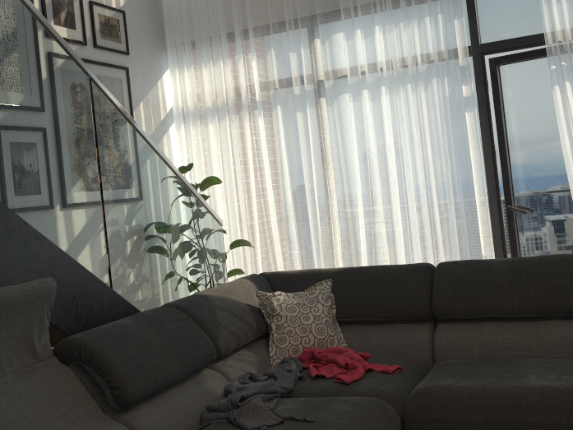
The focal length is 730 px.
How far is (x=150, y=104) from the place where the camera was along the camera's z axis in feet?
18.3

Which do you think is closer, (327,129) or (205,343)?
(205,343)

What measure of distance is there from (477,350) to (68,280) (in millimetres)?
1769

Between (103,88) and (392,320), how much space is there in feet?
5.59

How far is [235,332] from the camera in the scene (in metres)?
3.19

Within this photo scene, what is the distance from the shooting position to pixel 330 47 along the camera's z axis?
532 cm

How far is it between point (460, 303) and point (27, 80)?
82.0 inches

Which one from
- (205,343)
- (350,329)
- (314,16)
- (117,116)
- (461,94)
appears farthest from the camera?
(314,16)

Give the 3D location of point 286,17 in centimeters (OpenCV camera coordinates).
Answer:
(0, -145, 531)

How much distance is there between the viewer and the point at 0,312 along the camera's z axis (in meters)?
2.25

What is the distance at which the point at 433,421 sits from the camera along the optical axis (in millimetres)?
2680

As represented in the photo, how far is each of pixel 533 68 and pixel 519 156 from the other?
2.05 ft

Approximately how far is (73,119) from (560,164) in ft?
11.5

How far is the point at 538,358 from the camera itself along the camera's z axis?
3.16m

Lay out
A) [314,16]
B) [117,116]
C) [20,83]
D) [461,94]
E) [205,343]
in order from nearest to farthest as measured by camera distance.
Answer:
[20,83] → [205,343] → [117,116] → [461,94] → [314,16]

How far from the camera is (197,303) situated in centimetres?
318

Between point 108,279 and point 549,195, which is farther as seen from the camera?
point 549,195

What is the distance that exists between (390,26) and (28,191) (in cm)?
316

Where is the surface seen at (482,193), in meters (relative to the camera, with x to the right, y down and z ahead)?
(1.30, -0.14, 4.88)

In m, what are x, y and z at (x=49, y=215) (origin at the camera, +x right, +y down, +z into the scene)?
(-0.90, 0.00, 2.75)

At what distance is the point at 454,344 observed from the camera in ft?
10.8

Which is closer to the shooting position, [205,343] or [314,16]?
[205,343]

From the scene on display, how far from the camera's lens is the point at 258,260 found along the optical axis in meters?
5.70
